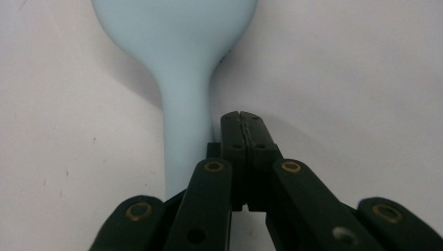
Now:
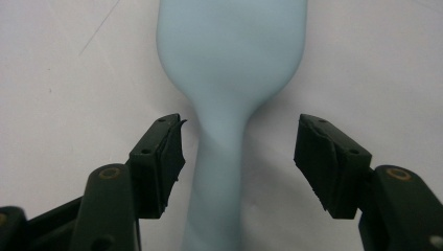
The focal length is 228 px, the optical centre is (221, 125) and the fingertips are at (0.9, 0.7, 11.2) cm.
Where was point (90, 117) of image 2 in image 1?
[34, 81]
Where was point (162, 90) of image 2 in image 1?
[114, 52]
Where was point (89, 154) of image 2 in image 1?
[34, 121]
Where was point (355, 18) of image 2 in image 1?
out of view
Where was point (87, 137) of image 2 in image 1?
[31, 103]
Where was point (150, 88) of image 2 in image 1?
[102, 50]
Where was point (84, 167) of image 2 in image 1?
[27, 135]
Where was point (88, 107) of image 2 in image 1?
[31, 69]
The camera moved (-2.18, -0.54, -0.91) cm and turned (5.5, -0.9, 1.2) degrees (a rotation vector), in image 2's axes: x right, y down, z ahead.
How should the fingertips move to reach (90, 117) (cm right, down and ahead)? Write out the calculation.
Same point in image 1: (34, 81)
Lens distortion: small
Corrected for the turn = (34, 81) rotated by (-5.5, 0.9, -1.2) degrees = (42, 108)
Parallax in x = 42 - 90 = -48 px
Pixels from centre = 42 - 221 = -179 px
Depth = (focal length × move right - pixels from centre × move ahead) / parallax = (228 × (-2.18) - (-179) × (-0.91)) / (-48) = (-497.04 - 162.89) / (-48) = -659.93 / (-48) = 13.7 cm
Right of the camera = (x - centre x) × depth / focal length = (90 - 221) × 13.7 / 228 = -7.9 cm
Down from the camera = (y - centre y) × depth / focal length = (117 - 125) × 13.7 / 228 = -0.5 cm
From the fingertips = (right, down, depth) - fingertips = (-7.9, -0.5, 13.7) - (0.9, 0.7, 11.2) = (-8.8, -1.2, 2.5) cm
Is that point where the fingertips would close? no
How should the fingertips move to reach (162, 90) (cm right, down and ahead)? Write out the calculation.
Same point in image 1: (114, 52)
Lens distortion: small
Corrected for the turn = (114, 52) rotated by (-5.5, 0.9, -1.2) degrees = (120, 78)
Parallax in x = 120 - 162 = -42 px
Pixels from centre = 120 - 221 = -101 px
Depth = (focal length × move right - pixels from centre × move ahead) / parallax = (228 × (-2.18) - (-101) × (-0.91)) / (-42) = (-497.04 - 91.91) / (-42) = -588.95 / (-42) = 14.0 cm
Right of the camera = (x - centre x) × depth / focal length = (162 - 221) × 14.0 / 228 = -3.6 cm
Down from the camera = (y - centre y) × depth / focal length = (90 - 125) × 14.0 / 228 = -2.1 cm
From the fingertips = (right, down, depth) - fingertips = (-3.6, -2.1, 14.0) - (0.9, 0.7, 11.2) = (-4.5, -2.8, 2.8) cm
Is that point where the fingertips would close? no
